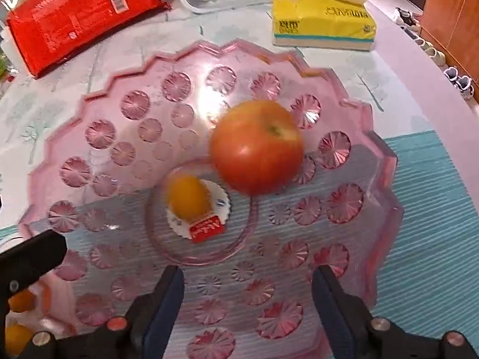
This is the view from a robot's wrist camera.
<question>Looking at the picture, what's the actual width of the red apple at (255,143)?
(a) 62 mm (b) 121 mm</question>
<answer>(a) 62 mm</answer>
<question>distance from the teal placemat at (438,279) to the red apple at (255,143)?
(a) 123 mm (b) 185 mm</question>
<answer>(b) 185 mm</answer>
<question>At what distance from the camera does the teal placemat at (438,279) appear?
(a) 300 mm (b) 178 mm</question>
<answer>(b) 178 mm</answer>
